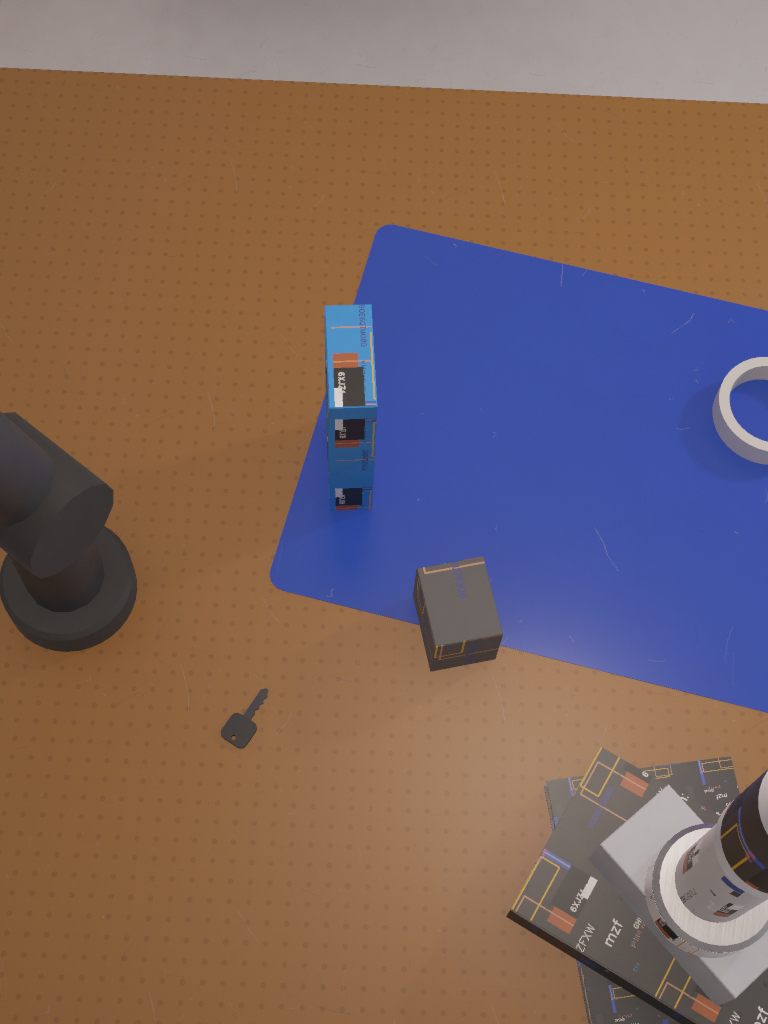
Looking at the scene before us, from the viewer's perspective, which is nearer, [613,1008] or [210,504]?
[613,1008]

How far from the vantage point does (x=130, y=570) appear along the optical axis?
1.15 metres

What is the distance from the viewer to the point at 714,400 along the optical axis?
1262 mm

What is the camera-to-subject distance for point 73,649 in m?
1.15

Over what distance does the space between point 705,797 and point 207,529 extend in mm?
456

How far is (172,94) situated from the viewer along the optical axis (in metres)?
1.39

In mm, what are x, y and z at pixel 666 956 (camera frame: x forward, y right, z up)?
(1021, 201, -317)

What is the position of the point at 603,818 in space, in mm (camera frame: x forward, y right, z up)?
(1061, 162, -227)

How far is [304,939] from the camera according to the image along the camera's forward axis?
3.496 ft

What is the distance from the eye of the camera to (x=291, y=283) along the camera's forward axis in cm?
130.3

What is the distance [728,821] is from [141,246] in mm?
779

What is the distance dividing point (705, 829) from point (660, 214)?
0.62 meters

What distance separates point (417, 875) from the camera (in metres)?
1.09

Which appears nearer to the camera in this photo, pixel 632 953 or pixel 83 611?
pixel 632 953

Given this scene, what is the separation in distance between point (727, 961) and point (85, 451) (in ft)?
2.15

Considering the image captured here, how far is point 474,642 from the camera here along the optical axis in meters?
1.11

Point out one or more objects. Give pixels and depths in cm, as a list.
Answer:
- box (350,405): 104.5 cm

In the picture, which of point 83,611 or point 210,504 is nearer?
point 83,611
